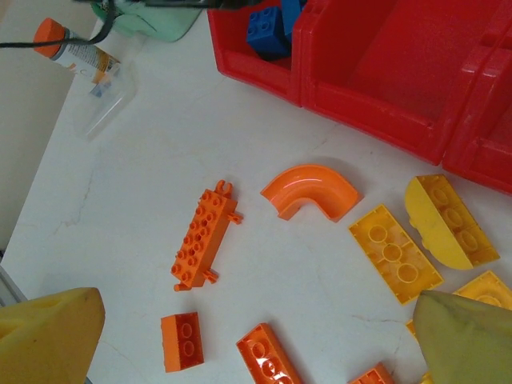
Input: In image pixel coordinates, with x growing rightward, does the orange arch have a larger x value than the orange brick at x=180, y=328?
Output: yes
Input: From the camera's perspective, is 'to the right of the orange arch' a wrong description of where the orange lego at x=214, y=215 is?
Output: yes
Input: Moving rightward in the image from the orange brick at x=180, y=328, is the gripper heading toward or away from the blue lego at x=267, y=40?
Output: toward
